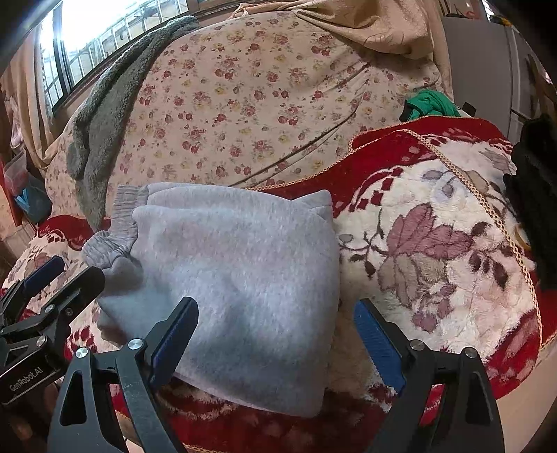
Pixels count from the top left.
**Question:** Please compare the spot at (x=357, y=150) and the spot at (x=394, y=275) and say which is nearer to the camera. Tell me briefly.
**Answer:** The spot at (x=394, y=275), I think.

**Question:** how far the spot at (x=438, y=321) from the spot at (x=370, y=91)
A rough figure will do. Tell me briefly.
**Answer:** Roughly 53 cm.

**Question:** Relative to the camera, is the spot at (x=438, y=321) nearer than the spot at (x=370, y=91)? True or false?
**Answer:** true

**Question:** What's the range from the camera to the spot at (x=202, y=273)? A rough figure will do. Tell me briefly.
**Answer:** Its depth is about 18 cm.

